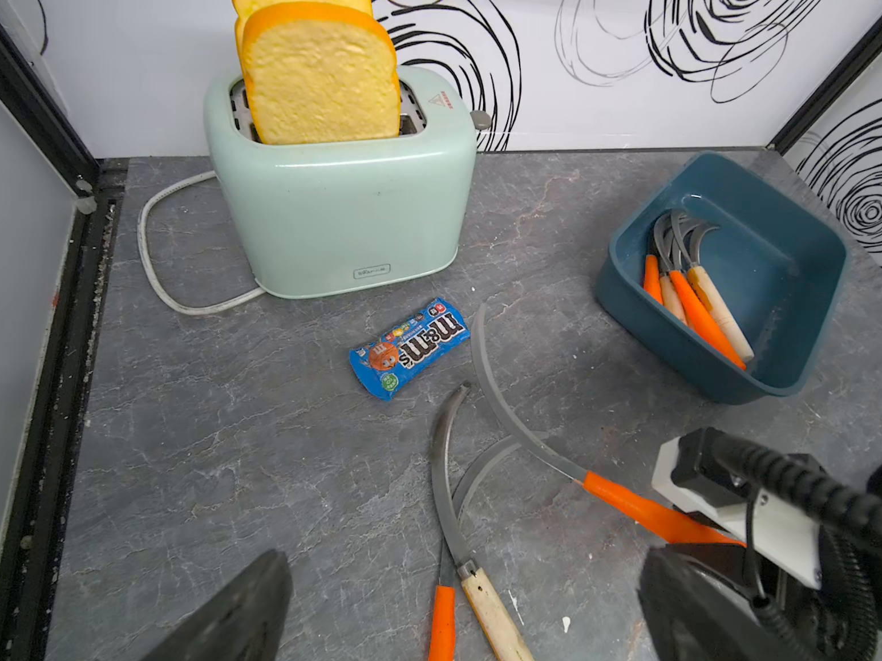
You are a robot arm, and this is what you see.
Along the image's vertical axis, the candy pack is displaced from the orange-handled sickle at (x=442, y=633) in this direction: up.
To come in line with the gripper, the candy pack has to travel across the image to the right.
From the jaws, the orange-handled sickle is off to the left as seen in the photo.
